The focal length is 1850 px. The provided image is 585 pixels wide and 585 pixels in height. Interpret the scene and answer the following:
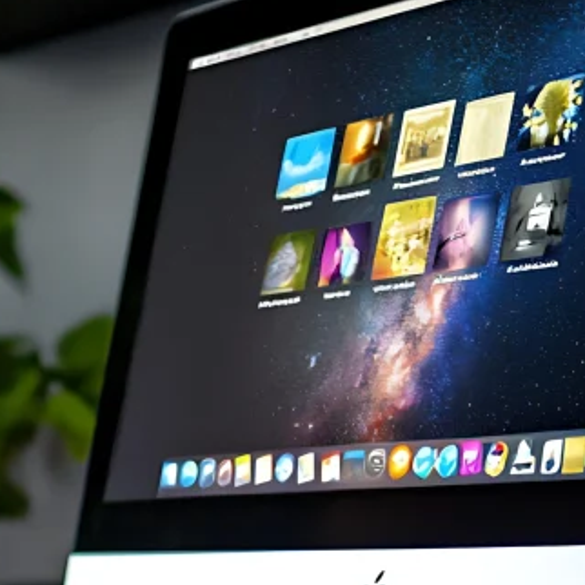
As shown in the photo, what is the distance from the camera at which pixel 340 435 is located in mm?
1142

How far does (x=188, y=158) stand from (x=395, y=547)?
399 millimetres

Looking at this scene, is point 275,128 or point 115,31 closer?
point 275,128

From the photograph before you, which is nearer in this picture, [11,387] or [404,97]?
[404,97]

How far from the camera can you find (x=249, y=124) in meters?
1.31

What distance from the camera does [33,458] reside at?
75.8 inches

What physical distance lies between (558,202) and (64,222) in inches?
37.8

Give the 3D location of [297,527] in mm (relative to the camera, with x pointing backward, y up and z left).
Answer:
(-1145, -146, -3)

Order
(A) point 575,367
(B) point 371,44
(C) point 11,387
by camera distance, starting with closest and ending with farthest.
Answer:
1. (A) point 575,367
2. (B) point 371,44
3. (C) point 11,387

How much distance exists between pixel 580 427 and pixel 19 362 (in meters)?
0.83

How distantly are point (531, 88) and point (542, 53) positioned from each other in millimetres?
22

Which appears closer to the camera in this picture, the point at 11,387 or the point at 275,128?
the point at 275,128

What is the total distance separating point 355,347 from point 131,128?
753mm

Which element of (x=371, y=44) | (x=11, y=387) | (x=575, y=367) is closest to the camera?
(x=575, y=367)

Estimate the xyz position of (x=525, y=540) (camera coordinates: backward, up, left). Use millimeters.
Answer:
(-993, -134, -126)

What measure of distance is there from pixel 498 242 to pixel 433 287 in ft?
0.18

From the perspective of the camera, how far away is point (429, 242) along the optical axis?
1.12 meters

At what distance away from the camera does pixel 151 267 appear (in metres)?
1.35

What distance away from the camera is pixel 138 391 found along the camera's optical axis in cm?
133

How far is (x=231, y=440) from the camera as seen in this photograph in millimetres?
1228

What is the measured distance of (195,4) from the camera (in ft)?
5.82

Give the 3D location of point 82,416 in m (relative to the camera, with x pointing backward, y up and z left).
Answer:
(-1.64, -0.11, 0.18)

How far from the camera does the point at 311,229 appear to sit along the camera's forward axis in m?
1.21
